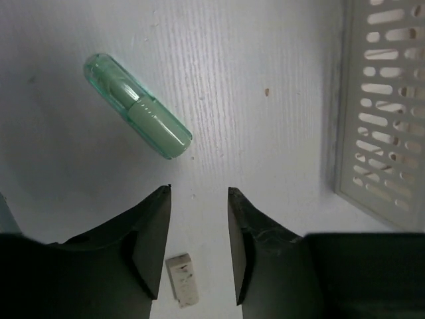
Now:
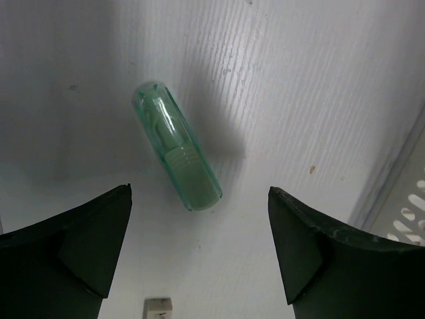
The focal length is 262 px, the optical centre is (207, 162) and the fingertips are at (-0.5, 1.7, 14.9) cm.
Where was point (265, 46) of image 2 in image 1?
out of view
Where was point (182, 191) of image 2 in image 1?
[154, 141]
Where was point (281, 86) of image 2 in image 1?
[206, 23]
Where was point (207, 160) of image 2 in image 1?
[166, 106]
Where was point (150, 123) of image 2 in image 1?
[105, 89]
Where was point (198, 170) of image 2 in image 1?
[162, 118]
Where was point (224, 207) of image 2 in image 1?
[201, 149]
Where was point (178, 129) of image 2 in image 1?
[130, 86]
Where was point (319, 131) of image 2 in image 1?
[259, 54]
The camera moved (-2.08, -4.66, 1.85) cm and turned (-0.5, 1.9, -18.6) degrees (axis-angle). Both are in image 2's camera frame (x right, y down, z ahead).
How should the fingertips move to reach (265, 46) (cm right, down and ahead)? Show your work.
Match in image 1: out of view, so can't triangulate
Estimated depth ≈ 14.9 cm
Right of the camera = (x - centre x) × depth / focal length = (265 - 207) × 14.9 / 262 = 3.3 cm
Down from the camera = (y - centre y) × depth / focal length = (46 - 162) × 14.9 / 262 = -6.6 cm
From the fingertips = (right, down, depth) - fingertips = (3.3, -6.6, 14.9) - (-0.5, 1.7, 14.9) = (3.8, -8.3, 0.0) cm
Would closing now pinch that exact spot? no
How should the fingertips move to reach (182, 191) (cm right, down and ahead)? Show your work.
Match in image 1: (154, 141)
Lens distortion: small
Without the rotation = (154, 141) rotated by (0.5, -1.9, 18.6) degrees = (155, 121)
Disparity in y = 121 - 191 = -70 px
Pixels from centre = 121 - 162 = -41 px
Depth = (focal length × move down - pixels from centre × move ahead) / disparity = (262 × (-4.66) - (-41) × 1.85) / (-70) = (-1220.92 - (-75.85)) / (-70) = -1145.07 / (-70) = 16.4 cm
Right of the camera = (x - centre x) × depth / focal length = (182 - 207) × 16.4 / 262 = -1.6 cm
Down from the camera = (y - centre y) × depth / focal length = (191 - 162) × 16.4 / 262 = 1.8 cm
From the fingertips = (right, down, depth) - fingertips = (-1.6, 1.8, 16.4) - (-0.5, 1.7, 14.9) = (-1.1, 0.1, 1.5) cm
Would closing now pinch that exact spot? maybe
